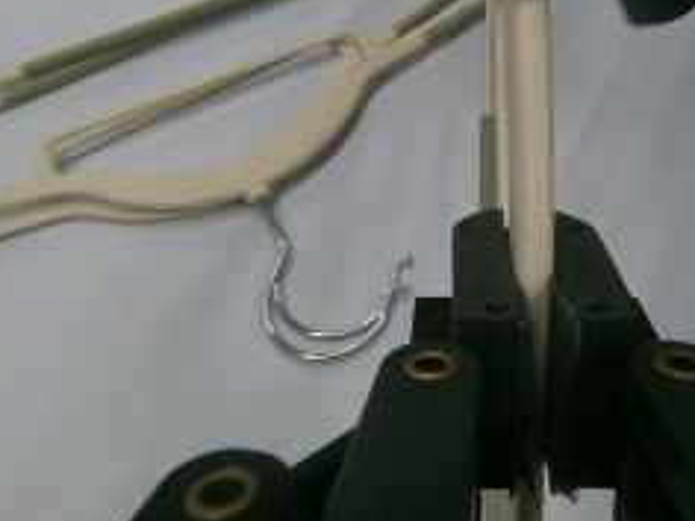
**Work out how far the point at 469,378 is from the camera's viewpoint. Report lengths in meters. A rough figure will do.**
around 0.07 meters

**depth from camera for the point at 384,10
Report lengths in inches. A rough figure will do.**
around 13 inches

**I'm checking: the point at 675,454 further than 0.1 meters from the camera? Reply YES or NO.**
NO

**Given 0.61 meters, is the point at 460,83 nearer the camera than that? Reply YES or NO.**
YES

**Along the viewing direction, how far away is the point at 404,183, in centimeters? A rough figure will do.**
around 27 centimeters

